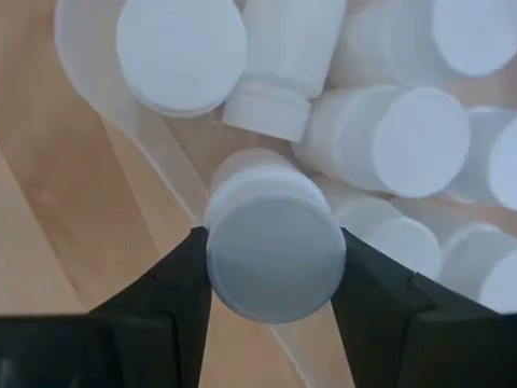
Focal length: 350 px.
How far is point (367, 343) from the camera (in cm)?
7.2
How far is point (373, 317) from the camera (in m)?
0.070
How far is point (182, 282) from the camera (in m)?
0.071
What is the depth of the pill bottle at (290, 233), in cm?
9.0
